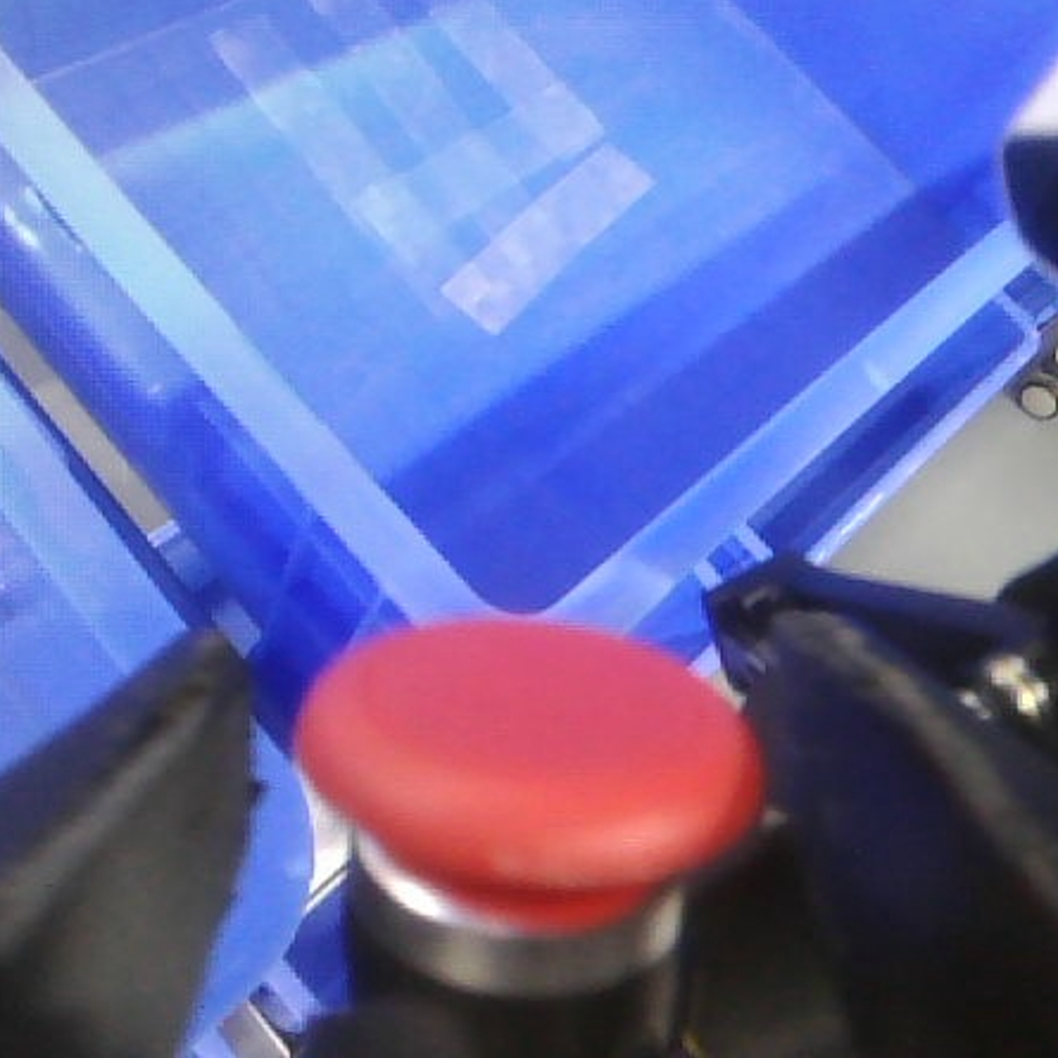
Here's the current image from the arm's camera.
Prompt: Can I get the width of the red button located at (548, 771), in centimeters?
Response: About 3.1 cm, judging by the image.

